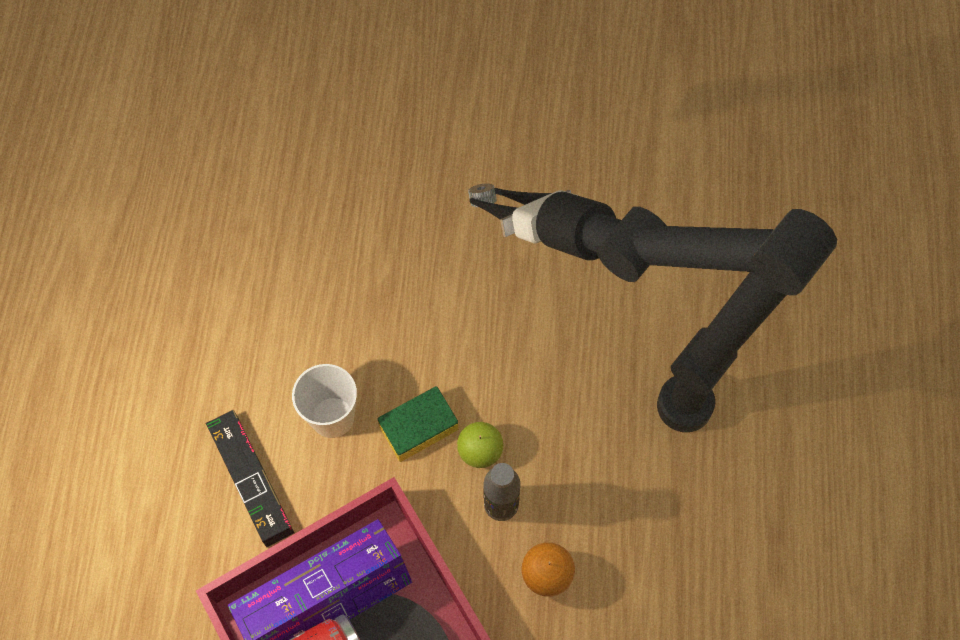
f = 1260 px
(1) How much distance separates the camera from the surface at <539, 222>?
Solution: 1.58m
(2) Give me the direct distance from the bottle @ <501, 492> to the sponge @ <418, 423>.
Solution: 0.19m
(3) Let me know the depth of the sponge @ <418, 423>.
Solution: 1.79m
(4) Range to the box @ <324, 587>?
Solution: 1.64m
